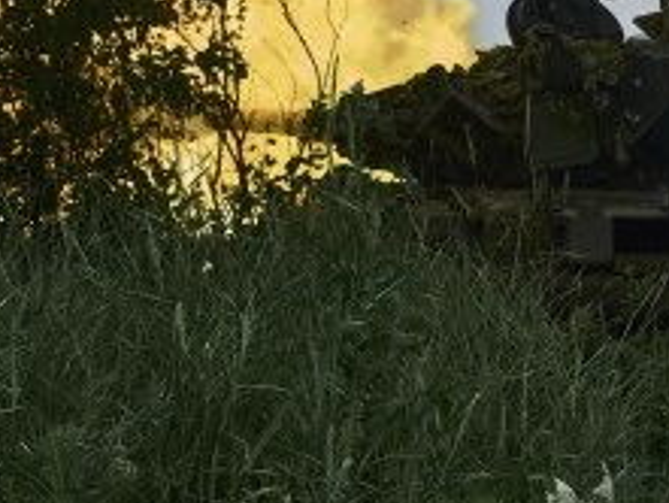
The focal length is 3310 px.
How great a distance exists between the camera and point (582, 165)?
17219 mm

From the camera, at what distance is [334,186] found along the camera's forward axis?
11142mm

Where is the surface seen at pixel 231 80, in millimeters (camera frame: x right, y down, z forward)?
(-513, -852, 16524)

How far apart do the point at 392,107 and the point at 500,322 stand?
686 cm

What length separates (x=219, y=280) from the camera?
1092 centimetres

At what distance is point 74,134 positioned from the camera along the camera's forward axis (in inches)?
651

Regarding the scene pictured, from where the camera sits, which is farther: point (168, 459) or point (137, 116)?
point (137, 116)

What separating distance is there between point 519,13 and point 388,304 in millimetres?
8758

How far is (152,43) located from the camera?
1686 centimetres

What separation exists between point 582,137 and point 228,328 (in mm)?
7418

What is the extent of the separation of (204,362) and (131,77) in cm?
697

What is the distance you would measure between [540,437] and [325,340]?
0.71m

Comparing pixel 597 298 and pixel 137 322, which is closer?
pixel 137 322

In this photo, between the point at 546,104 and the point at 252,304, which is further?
the point at 546,104

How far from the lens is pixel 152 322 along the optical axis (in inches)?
405

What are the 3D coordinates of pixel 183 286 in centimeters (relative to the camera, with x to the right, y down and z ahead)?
(-49, 11, 1067)

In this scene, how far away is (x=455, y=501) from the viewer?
930 centimetres

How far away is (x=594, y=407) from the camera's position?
33.3 ft

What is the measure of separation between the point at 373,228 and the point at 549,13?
27.6ft

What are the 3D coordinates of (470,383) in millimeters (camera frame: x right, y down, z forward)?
(408, 395, 9961)

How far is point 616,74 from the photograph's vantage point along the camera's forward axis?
56.2 feet
